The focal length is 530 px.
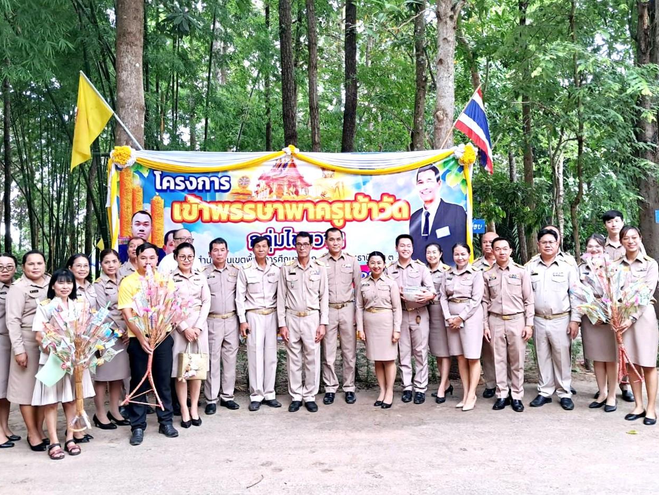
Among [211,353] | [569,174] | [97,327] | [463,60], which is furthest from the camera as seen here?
[569,174]

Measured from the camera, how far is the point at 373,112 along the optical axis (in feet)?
37.7

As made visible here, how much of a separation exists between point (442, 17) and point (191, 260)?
3.73 meters

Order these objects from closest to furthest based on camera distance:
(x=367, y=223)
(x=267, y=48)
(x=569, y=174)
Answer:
(x=367, y=223)
(x=267, y=48)
(x=569, y=174)

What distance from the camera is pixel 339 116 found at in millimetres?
12227

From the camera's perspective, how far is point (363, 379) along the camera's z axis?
5.48m

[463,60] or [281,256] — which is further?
[463,60]

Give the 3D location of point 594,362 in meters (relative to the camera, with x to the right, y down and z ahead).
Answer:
(2.21, 0.95, 4.40)

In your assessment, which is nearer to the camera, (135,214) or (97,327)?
(97,327)

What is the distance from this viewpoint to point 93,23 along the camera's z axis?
660 cm

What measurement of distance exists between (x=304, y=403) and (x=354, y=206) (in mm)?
1949

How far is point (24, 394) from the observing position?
3.41 metres

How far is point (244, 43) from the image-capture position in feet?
33.3

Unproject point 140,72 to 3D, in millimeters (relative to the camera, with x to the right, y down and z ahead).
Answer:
(-1924, -1777, 5377)

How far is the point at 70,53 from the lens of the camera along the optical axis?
673cm

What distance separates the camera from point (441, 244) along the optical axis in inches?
208

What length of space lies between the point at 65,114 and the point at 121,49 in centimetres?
415

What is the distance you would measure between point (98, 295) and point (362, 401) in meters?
2.37

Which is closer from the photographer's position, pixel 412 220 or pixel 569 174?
pixel 412 220

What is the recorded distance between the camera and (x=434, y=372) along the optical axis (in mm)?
5696

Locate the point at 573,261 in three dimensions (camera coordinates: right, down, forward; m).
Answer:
(2.06, 0.12, 4.47)

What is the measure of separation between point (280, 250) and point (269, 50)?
630 cm

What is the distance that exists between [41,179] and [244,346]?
6464mm
